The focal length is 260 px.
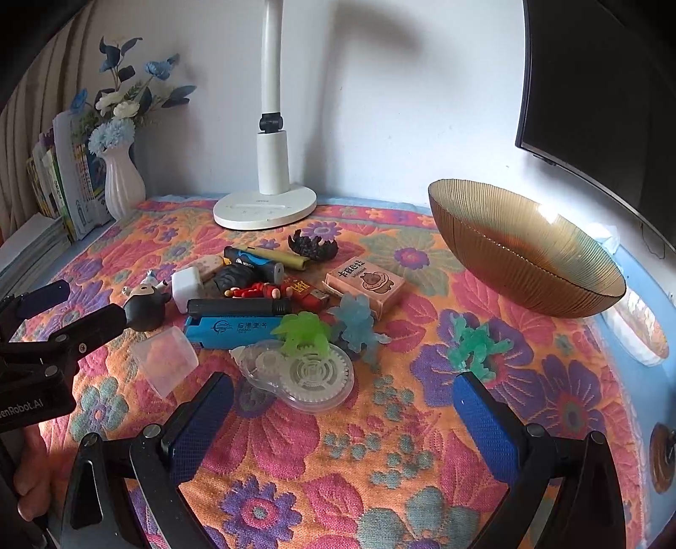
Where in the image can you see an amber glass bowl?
[524,249]

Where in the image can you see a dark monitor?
[600,106]

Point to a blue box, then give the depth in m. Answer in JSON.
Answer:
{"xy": [230, 330], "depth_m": 0.171}

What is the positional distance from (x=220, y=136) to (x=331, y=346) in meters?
0.467

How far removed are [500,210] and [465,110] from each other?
18.0 centimetres

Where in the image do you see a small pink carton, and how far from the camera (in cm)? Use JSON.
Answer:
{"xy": [366, 283], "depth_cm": 20.7}

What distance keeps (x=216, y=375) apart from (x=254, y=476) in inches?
2.52

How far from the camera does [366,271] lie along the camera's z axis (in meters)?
0.220

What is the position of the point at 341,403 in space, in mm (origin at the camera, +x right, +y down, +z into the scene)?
(0, 62, 148)

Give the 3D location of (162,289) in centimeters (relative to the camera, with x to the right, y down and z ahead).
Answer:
(-15.9, -0.9, 19.2)

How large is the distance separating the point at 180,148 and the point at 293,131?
260 millimetres

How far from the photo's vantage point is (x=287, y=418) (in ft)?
0.453

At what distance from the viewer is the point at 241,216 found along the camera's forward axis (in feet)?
1.034

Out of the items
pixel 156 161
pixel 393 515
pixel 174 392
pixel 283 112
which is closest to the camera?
pixel 393 515

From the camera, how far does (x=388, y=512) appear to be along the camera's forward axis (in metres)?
0.097

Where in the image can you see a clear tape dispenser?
(304, 372)

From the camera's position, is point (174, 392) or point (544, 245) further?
point (544, 245)

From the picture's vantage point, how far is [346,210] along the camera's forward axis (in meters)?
0.363

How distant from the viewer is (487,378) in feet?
0.499

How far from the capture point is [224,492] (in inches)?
3.89

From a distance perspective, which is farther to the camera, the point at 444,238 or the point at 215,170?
the point at 215,170

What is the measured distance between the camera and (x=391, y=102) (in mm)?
327
